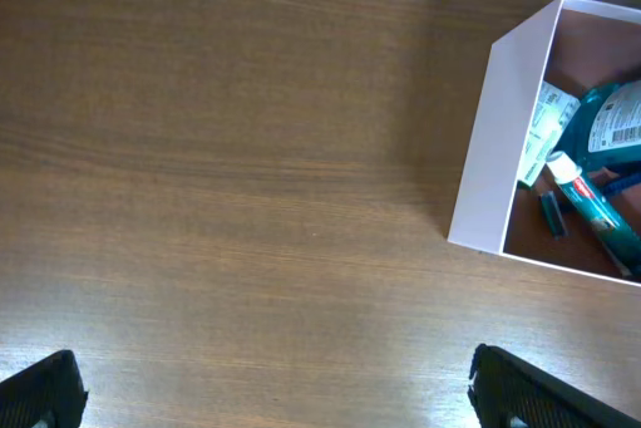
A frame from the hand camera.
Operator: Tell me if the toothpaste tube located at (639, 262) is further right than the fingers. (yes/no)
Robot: yes
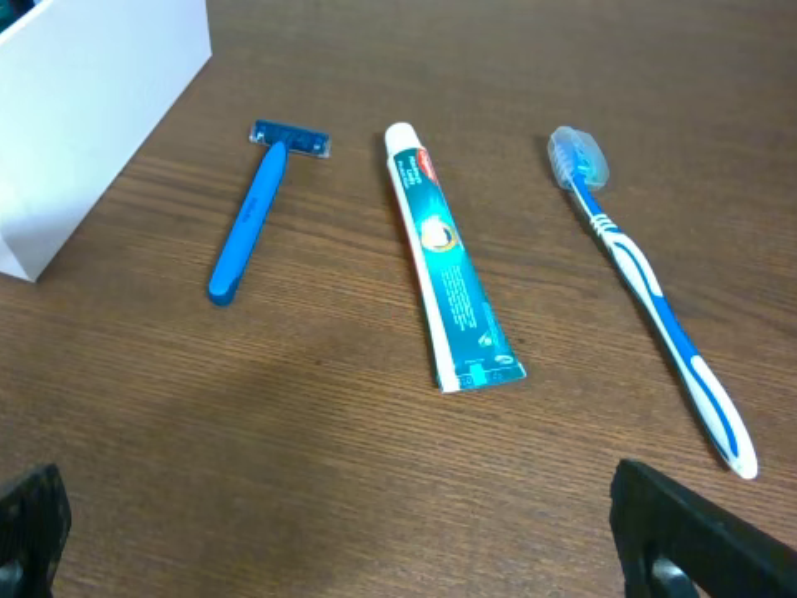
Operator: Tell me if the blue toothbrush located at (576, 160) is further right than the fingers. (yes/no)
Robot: yes
